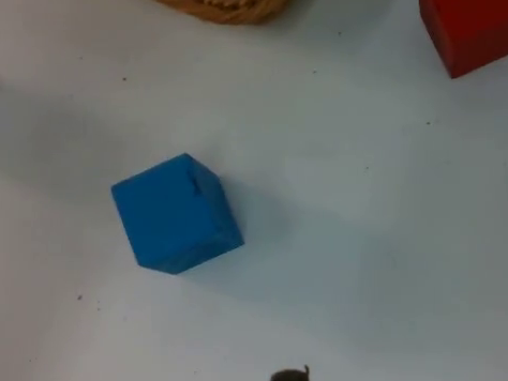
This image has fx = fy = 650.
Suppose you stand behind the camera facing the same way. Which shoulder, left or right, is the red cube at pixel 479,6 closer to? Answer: Right.
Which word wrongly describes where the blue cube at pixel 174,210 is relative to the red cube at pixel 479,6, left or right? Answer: Right.
